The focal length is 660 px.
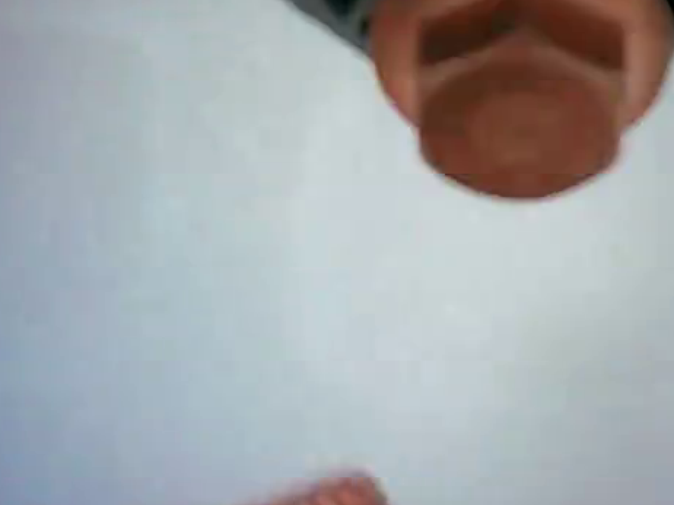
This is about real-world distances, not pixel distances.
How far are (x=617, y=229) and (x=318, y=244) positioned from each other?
2.66 inches

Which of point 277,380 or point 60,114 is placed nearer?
point 60,114

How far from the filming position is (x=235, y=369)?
0.20 meters

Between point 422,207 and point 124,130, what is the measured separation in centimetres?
6.7

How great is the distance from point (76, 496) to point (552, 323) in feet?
0.65

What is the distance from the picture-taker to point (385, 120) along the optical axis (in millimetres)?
133

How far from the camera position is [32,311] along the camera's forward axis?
194 mm

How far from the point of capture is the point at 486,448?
0.712 ft

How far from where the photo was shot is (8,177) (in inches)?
6.13

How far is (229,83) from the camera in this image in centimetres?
13.0

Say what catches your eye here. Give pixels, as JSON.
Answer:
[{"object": "bolt", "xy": [520, 75]}]

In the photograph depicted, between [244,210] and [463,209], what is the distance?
0.166 feet

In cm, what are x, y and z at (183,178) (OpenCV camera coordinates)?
(-3.5, -1.7, 15.0)

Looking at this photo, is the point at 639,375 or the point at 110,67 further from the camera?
the point at 639,375

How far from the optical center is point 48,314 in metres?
0.20

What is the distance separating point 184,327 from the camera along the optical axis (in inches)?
7.56

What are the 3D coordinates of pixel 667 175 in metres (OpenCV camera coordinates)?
(0.067, -0.016, 0.134)
